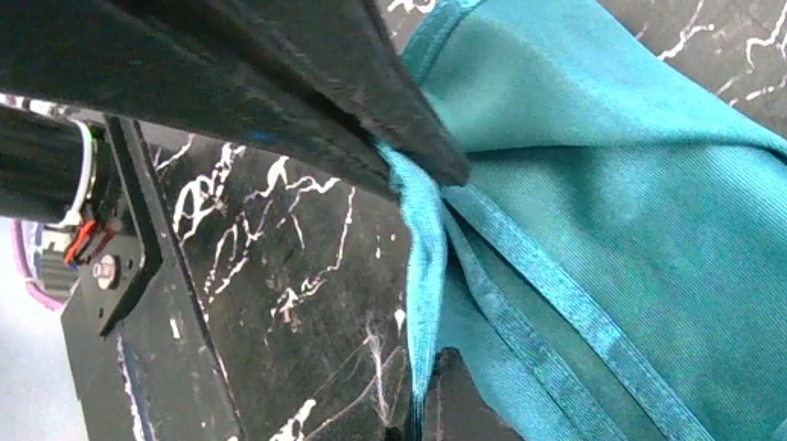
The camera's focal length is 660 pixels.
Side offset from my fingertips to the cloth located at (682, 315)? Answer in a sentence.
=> The side-to-side move that centers the gripper on the cloth located at (682, 315) is 61 mm to the right.
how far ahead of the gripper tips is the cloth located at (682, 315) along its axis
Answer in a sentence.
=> Ignoring sideways offset, the cloth located at (682, 315) is ahead of the fingertips along the gripper's pointing direction by 11 mm.
